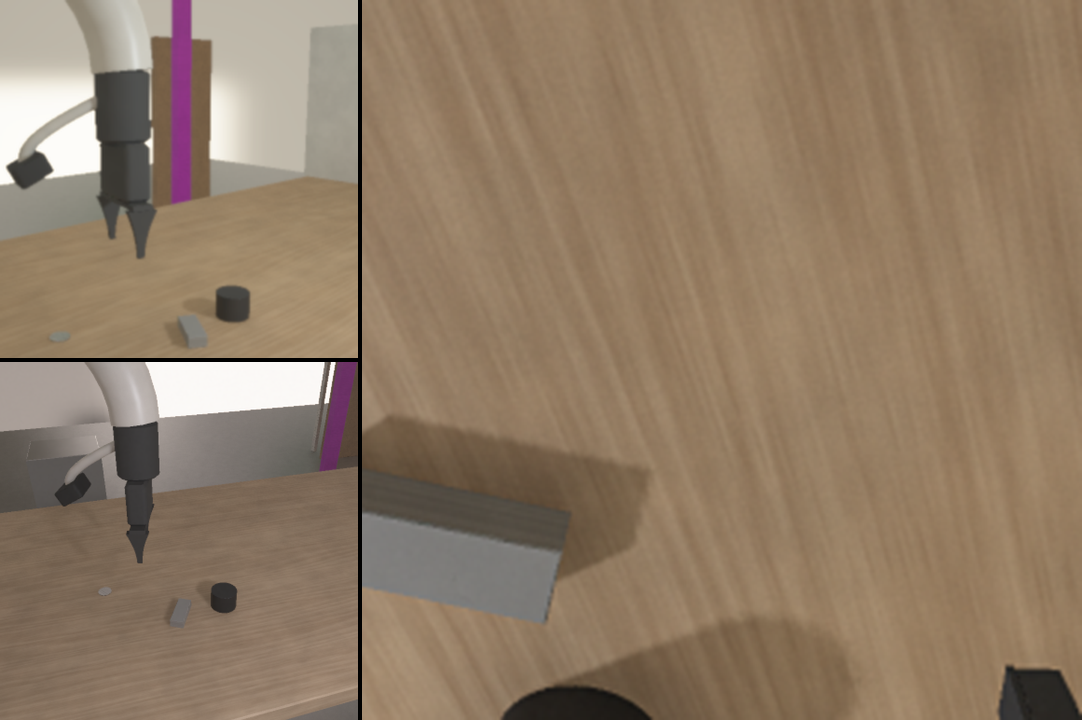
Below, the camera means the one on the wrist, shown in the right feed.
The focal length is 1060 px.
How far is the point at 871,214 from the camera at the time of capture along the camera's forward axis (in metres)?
0.197

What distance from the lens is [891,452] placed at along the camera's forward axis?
22.4 cm

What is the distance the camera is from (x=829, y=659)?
0.255 metres

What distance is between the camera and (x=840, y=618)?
0.248 metres
